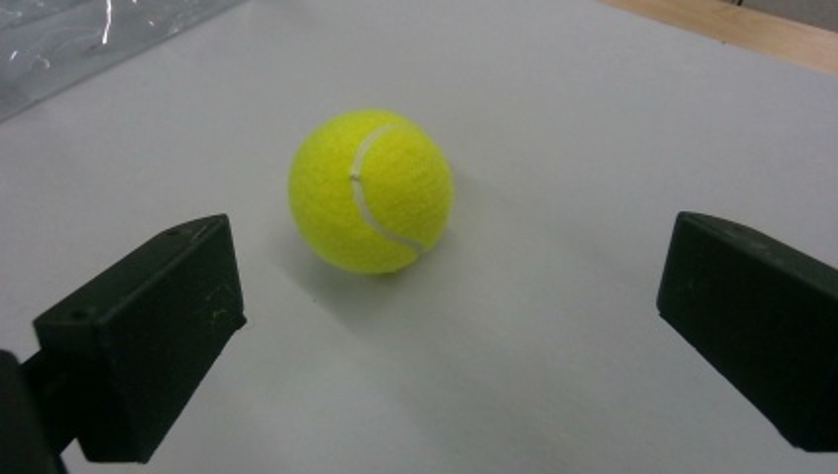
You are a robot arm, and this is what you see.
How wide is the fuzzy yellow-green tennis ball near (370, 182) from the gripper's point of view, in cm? 6.2 centimetres
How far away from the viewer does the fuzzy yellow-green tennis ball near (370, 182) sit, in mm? 147 millimetres
